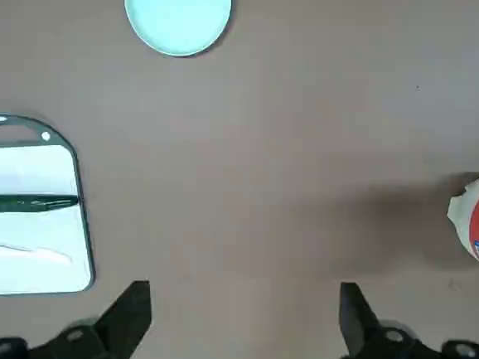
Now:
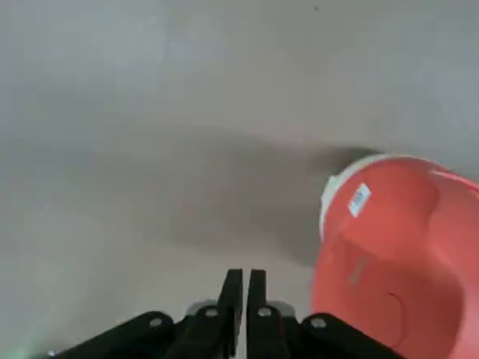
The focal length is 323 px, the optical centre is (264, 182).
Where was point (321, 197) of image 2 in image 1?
[448, 215]
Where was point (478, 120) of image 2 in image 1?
out of view
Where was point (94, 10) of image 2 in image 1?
[266, 123]
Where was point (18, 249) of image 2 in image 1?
[221, 308]
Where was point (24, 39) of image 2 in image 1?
[218, 154]
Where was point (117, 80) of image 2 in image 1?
[286, 166]
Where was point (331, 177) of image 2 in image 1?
[453, 198]
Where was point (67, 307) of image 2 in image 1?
[263, 347]
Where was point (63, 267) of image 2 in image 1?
[257, 314]
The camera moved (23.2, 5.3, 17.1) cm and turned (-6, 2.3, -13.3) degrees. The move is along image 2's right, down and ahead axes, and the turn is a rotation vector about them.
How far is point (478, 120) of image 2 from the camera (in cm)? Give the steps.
Match in image 1: out of view, so can't triangulate
Estimated depth ≈ 43.0 cm
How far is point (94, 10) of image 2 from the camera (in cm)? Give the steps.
Match in image 1: (266, 123)
Lens distortion: small
With the camera's turn undone = (266, 123) rotated by (6, -2.3, 13.3) degrees = (271, 88)
Shift in x = 271 - 94 = 177 px
Pixels from centre = 271 - 264 = 7 px
Depth = (focal length * move right - pixels from centre * move ahead) / shift = (323 * 23.2 - 7 * 17.1) / 177 = (7493.6 - 119.7) / 177 = 7373.9 / 177 = 41.7 cm
